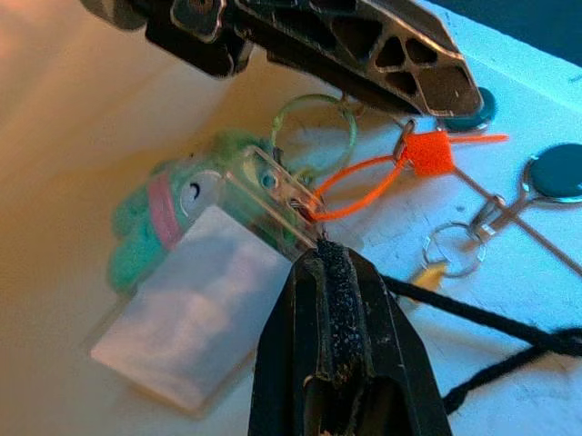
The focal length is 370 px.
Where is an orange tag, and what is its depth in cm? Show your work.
Location: (429, 153)
Endpoints: (406, 156), (451, 150)
Apparent size = sqrt((451 - 406)^2 + (156 - 150)^2) = 45 px
Actual size ≈ 1.4 cm
Depth = focal length * actual size / apparent size = 370 * 1.4 / 45 = 11.5 cm
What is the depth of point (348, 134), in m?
0.148
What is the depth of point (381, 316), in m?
0.075
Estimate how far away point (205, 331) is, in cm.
10.6
